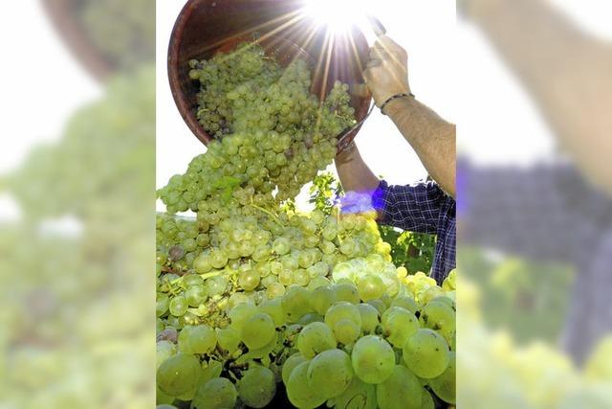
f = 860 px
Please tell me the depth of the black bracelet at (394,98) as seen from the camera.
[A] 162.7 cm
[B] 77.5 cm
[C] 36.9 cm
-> [A]
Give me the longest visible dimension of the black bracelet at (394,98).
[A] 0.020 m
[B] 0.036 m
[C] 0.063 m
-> [C]
